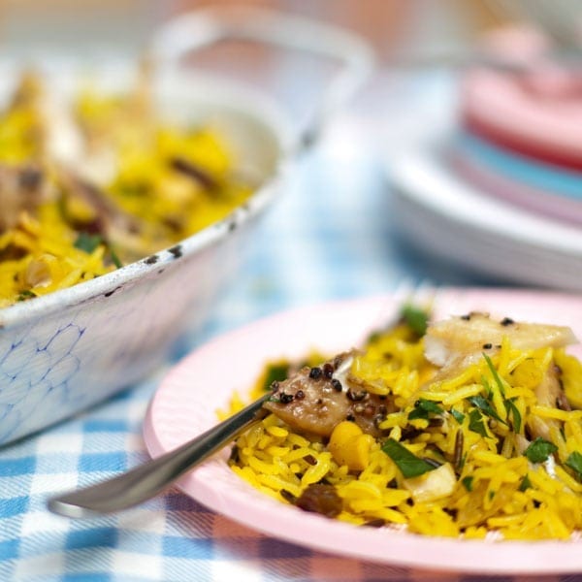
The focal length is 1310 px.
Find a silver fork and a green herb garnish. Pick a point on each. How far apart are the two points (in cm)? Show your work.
Silver fork: at (189, 450), depth: about 49.1 cm
Green herb garnish: at (405, 459), depth: about 49.7 cm
Difference in the image plane: about 8.2 cm
Depth difference = 49.7 - 49.1 = 0.6 cm
Total distance = sqrt(difference in the image plane^2 + depth difference^2) = sqrt(8.2^2 + 0.6^2) = 8.2 cm
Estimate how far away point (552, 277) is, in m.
0.71
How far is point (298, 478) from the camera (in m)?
0.51
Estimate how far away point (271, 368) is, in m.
0.59
